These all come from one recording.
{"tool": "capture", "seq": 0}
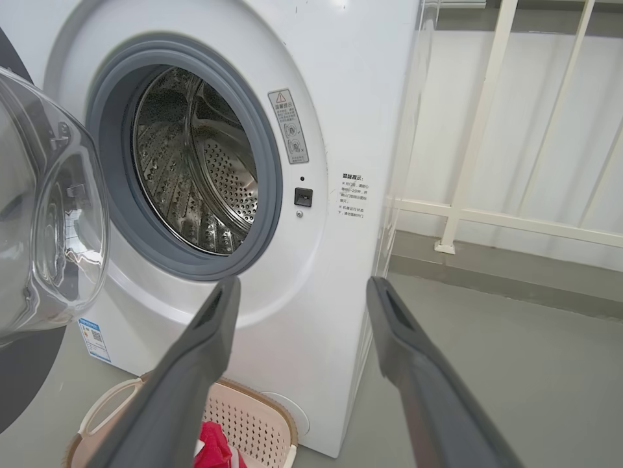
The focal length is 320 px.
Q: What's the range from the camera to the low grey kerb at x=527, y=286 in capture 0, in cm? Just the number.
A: 110.9
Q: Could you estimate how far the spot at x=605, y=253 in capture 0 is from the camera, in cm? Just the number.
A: 122.5
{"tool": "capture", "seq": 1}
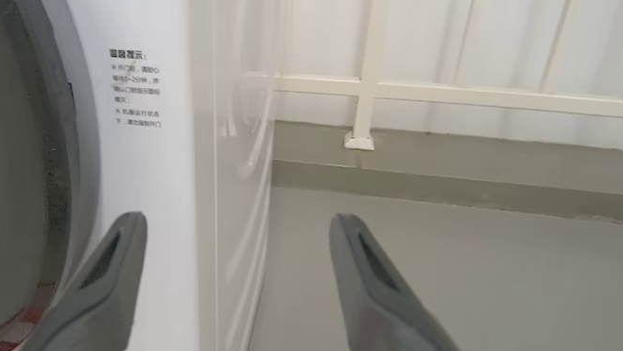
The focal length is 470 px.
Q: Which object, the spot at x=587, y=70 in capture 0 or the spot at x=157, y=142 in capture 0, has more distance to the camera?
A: spot at x=587, y=70 in capture 0
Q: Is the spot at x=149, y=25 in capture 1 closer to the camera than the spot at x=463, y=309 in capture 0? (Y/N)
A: Y
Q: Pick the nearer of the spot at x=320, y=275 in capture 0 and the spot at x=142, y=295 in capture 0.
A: spot at x=320, y=275 in capture 0
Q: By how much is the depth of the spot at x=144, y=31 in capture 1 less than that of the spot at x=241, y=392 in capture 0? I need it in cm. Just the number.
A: 25.5
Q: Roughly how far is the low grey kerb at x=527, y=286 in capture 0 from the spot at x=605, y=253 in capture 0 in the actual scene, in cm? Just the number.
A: 39.7
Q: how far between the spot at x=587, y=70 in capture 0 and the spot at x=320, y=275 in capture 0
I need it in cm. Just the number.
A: 123.8
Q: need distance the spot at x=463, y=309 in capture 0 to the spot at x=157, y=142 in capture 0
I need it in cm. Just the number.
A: 101.4
